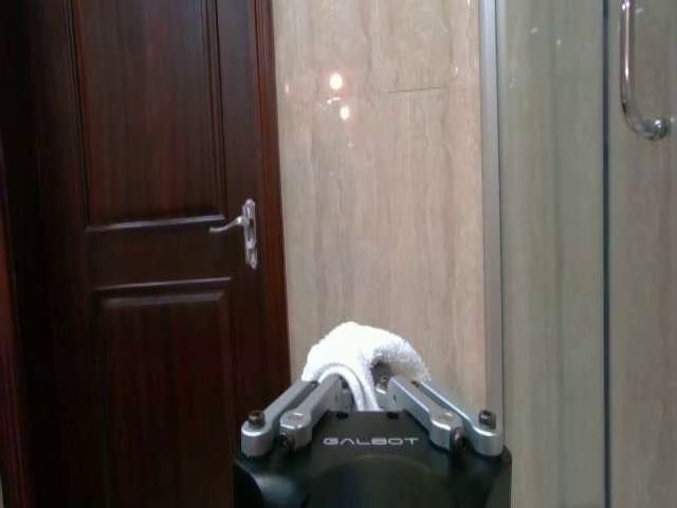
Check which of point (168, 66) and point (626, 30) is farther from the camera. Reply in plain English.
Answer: Looks like point (168, 66).
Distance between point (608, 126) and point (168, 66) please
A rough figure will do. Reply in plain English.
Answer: That's roughly 104 cm.
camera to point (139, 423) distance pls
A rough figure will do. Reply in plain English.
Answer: The camera is 105 cm from point (139, 423).
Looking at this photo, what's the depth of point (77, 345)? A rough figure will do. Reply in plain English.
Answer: Its depth is about 104 cm.
